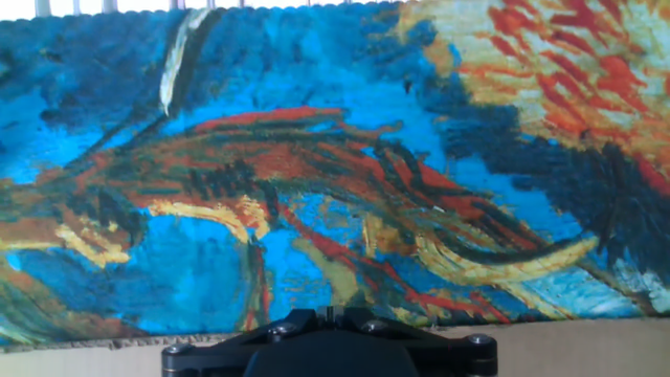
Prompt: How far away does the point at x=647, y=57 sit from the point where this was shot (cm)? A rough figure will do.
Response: It's 27cm away.

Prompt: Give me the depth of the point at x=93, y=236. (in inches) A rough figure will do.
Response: 11in from the camera.

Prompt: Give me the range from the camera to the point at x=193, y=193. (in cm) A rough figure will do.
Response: Its depth is about 28cm.

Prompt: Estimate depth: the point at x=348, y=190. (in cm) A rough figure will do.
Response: The camera is 28cm from the point at x=348, y=190.

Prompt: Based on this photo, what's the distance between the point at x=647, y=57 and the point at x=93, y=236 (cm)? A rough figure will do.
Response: Estimated: 34cm.

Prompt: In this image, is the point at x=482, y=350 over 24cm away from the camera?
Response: No.

